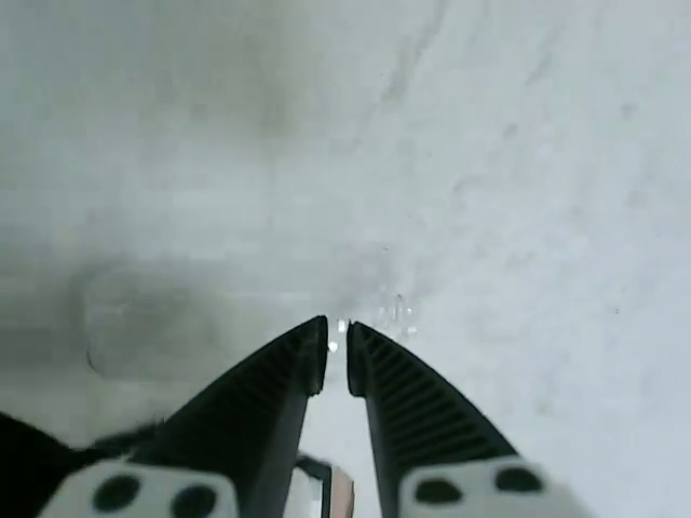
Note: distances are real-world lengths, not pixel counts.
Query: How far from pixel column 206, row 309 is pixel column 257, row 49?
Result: Estimated: 102 millimetres.
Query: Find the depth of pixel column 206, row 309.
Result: I'd say 200 millimetres.
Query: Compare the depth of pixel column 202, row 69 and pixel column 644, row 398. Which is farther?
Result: Pixel column 644, row 398 lies farther out.
